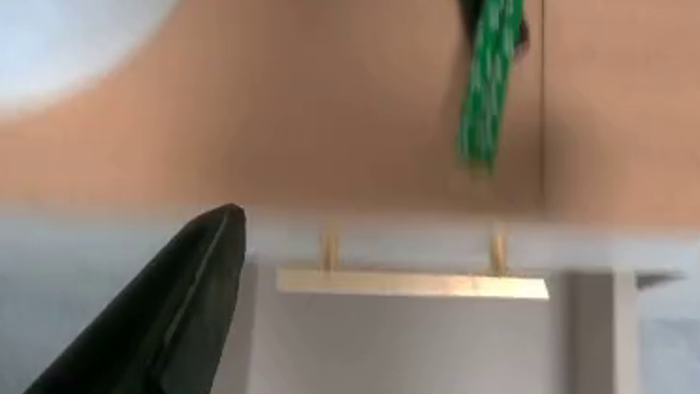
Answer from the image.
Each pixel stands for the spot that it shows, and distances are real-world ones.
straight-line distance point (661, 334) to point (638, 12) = 78.0 centimeters
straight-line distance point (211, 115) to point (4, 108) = 7.2 centimeters
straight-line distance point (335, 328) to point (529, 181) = 40.4 centimeters
